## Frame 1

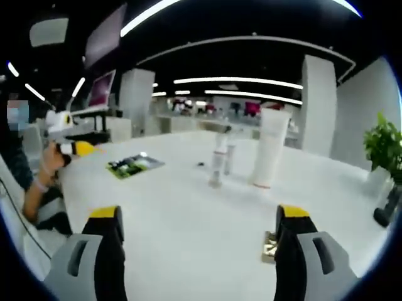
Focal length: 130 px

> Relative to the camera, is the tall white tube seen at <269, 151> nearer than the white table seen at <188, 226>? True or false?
false
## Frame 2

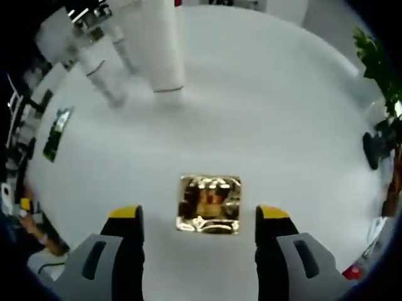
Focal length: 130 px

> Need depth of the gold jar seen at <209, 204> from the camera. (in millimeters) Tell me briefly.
134 mm.
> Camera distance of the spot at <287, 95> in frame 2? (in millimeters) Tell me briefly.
Approximately 177 mm.
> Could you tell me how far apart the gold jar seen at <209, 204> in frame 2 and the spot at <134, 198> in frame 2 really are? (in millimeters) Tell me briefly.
Best guess: 92 mm.
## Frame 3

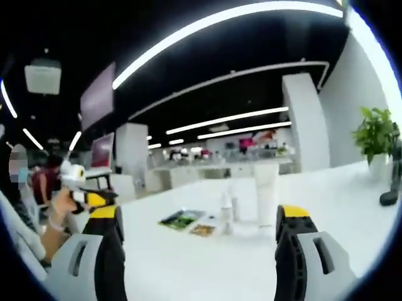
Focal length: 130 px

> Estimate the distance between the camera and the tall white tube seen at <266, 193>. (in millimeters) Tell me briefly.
That's 266 mm.
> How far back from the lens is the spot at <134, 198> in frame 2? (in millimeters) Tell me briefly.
144 mm or so.
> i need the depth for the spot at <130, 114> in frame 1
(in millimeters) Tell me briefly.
Close to 3816 mm.
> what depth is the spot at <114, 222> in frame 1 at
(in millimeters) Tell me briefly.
It's roughly 66 mm from the lens.
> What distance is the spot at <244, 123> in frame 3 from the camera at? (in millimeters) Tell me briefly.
Its depth is about 4934 mm.
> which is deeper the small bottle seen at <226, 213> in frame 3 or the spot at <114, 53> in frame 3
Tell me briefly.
The spot at <114, 53> in frame 3 is the farther one.
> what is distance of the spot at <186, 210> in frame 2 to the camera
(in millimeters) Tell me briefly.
The spot at <186, 210> in frame 2 sits about 134 mm away.
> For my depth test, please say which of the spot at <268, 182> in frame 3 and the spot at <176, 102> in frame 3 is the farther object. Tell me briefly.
The spot at <176, 102> in frame 3 lies farther out.
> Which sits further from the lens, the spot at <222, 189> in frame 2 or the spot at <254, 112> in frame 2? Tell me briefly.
The spot at <254, 112> in frame 2, it's more distant.
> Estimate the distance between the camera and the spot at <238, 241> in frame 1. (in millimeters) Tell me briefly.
Its depth is about 157 mm.
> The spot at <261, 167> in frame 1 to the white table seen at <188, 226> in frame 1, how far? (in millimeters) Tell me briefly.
About 175 mm, straight-line.
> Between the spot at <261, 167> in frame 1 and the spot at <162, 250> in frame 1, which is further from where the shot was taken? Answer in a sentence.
The spot at <261, 167> in frame 1 is the more distant one.
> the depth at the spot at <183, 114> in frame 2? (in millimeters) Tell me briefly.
I'd say 174 mm.
